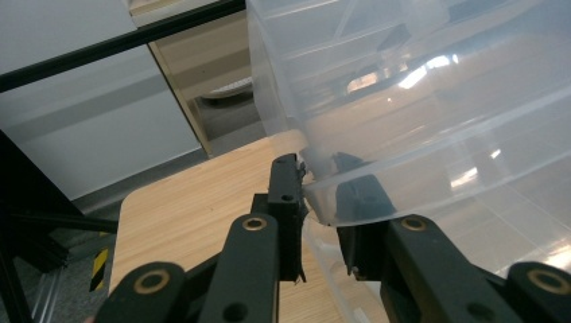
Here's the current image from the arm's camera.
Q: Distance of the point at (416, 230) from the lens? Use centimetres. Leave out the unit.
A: 7.1
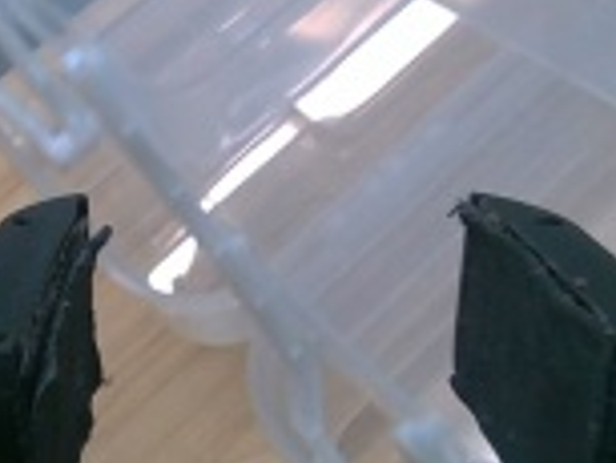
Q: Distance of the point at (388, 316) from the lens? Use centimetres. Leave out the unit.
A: 33.7
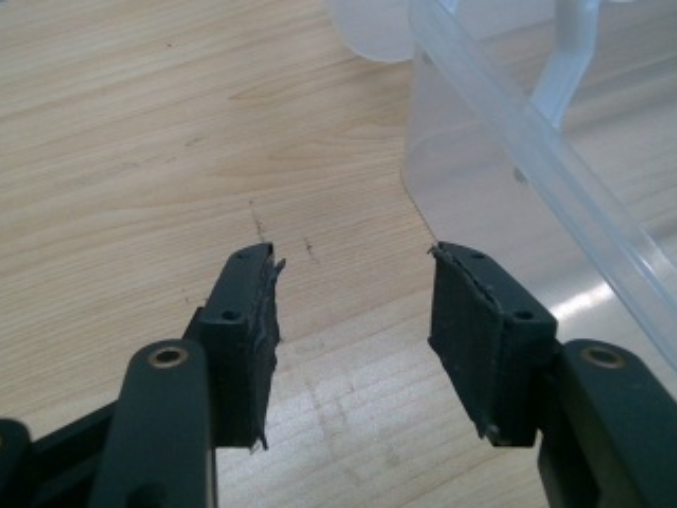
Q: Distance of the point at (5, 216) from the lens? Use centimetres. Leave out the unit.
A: 23.9
